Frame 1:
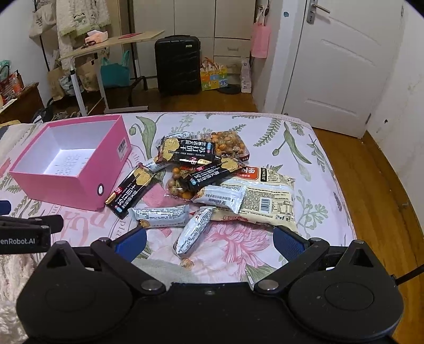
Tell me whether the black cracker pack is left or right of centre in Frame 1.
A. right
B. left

B

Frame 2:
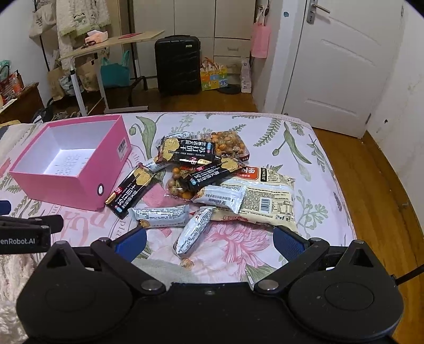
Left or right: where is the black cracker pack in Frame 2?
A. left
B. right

A

